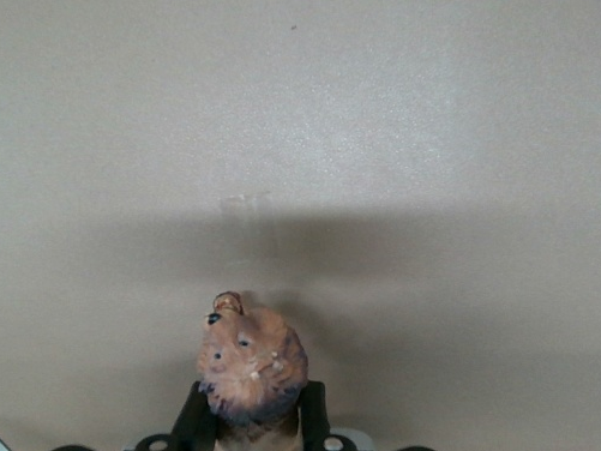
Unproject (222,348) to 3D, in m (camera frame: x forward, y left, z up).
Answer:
(0.144, 0.024, -0.039)

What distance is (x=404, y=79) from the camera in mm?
194

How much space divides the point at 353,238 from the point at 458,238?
0.045 m

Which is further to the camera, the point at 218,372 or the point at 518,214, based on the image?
the point at 518,214

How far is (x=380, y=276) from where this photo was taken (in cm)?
20.3

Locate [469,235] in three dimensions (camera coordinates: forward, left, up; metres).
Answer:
(0.199, -0.072, -0.004)

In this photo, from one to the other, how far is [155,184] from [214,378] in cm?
9.6

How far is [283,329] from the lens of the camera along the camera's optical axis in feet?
0.500

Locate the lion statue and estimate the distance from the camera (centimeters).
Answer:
[248, 364], 14.1 centimeters

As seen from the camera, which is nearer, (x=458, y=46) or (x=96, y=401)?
(x=458, y=46)

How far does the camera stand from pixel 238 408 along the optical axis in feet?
0.459

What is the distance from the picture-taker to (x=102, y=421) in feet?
0.709

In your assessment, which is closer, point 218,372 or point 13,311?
point 218,372

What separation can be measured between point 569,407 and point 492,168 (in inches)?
4.36

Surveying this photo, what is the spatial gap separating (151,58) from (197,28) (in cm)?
2.3

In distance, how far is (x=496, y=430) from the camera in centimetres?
20.8

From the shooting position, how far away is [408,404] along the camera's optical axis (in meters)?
0.208

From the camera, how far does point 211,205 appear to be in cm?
20.3
